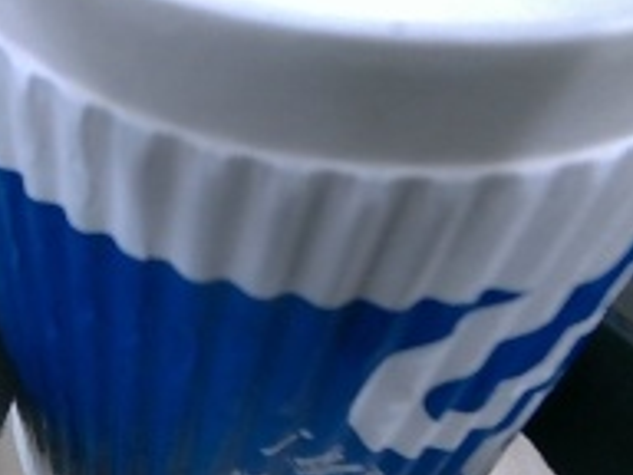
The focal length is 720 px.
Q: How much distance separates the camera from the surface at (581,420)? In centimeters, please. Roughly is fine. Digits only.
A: 9
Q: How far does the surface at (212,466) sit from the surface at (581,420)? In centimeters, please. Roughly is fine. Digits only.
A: 5
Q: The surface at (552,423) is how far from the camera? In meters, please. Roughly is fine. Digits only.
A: 0.10
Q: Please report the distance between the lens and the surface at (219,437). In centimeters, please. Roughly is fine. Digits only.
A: 6
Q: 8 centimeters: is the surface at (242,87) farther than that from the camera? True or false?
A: false
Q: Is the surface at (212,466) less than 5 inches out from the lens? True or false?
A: true
